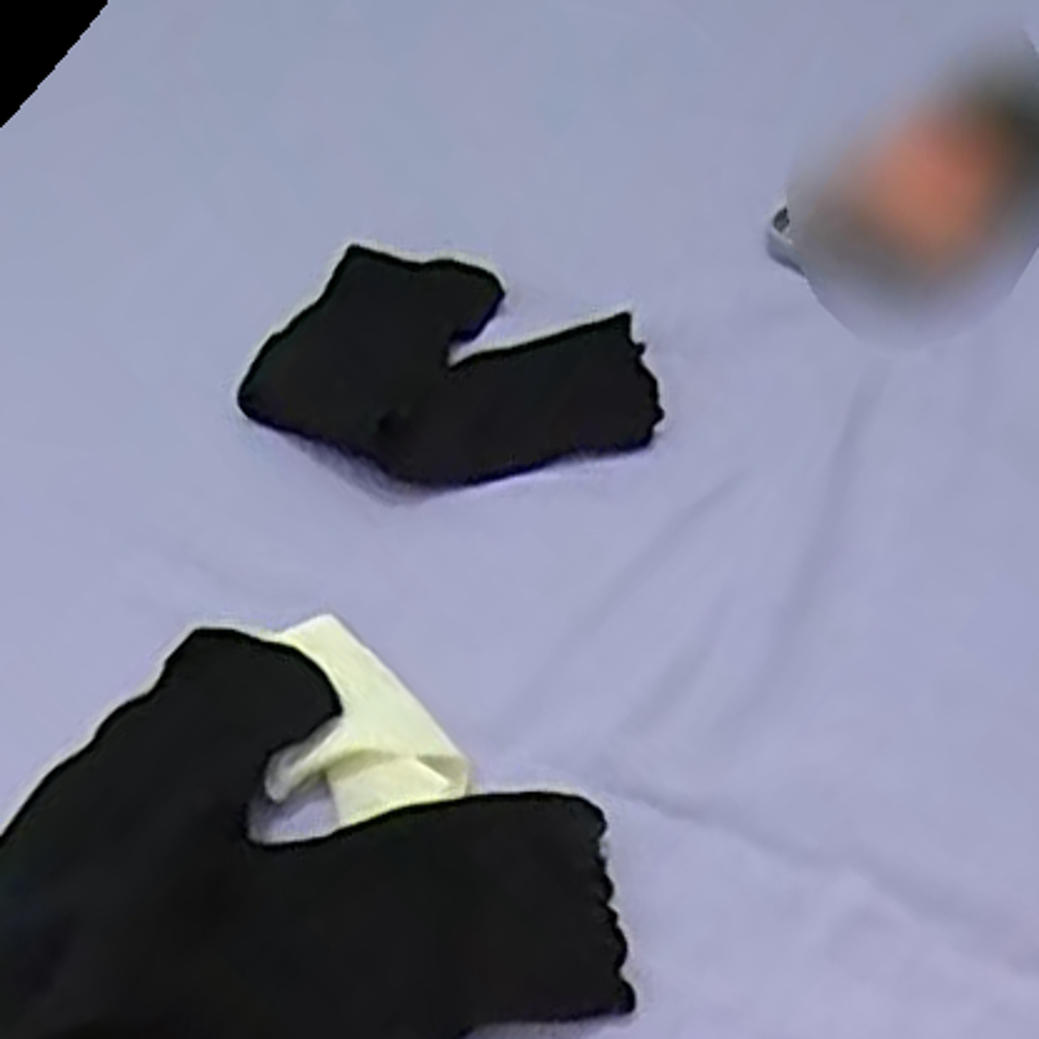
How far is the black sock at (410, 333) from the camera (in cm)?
53.8
